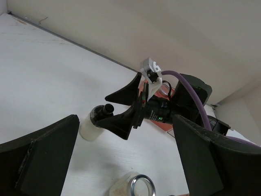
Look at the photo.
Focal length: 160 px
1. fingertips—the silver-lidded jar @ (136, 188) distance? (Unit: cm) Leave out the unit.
26.7
